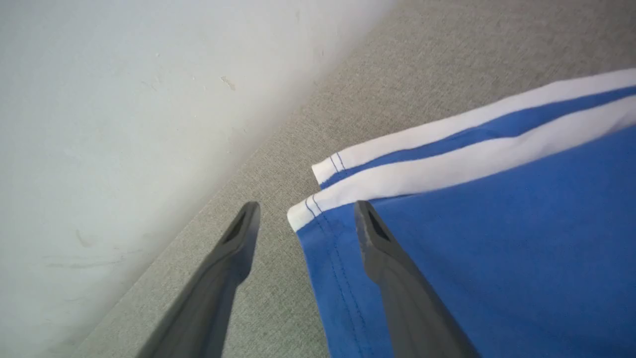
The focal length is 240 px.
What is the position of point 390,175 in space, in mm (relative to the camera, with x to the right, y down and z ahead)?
(41, 2, 136)

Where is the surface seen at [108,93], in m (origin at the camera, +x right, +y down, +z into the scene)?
(-0.170, -0.065, 0.193)

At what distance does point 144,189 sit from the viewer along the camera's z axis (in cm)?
27.6

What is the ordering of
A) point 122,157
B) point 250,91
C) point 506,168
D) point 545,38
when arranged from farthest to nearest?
point 250,91, point 122,157, point 545,38, point 506,168

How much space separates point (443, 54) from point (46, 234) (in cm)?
40.5

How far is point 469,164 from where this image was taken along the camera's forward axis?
0.401ft

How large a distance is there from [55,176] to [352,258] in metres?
0.266

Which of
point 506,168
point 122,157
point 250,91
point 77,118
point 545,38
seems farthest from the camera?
point 250,91

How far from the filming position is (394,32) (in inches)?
8.44

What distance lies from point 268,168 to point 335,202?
0.262 ft

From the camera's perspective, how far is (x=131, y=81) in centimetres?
19.9

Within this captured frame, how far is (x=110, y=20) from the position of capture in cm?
16.4

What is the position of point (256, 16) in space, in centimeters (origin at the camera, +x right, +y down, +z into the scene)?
(-5.7, -14.9, 22.8)

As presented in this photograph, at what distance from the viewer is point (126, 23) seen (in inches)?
6.75

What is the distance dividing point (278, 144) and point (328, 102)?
0.056 metres

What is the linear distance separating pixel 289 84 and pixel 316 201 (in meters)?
0.210

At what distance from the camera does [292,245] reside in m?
0.159

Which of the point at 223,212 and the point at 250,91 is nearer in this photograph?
the point at 223,212

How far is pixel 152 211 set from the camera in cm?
30.2

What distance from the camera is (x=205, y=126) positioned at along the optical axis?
10.80 inches

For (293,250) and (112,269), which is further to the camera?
(112,269)

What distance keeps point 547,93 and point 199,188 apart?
0.352 m

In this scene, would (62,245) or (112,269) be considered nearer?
(62,245)
